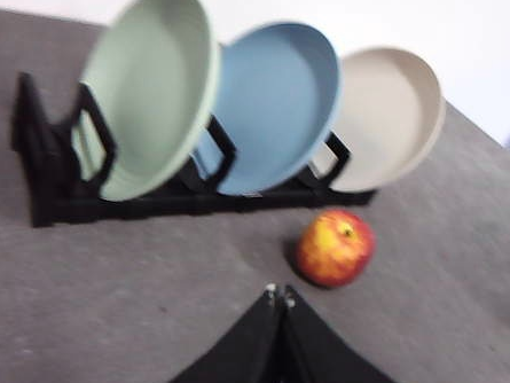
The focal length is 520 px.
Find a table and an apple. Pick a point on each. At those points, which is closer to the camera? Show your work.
Table: at (44, 302), depth ≈ 38.5 cm
Apple: at (335, 249), depth ≈ 47.4 cm
Compare the depths: 38.5 < 47.4
Answer: table
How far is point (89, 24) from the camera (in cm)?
77.0
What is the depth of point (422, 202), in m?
0.726
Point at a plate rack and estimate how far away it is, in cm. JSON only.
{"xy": [48, 167], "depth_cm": 40.8}
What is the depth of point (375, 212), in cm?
65.6
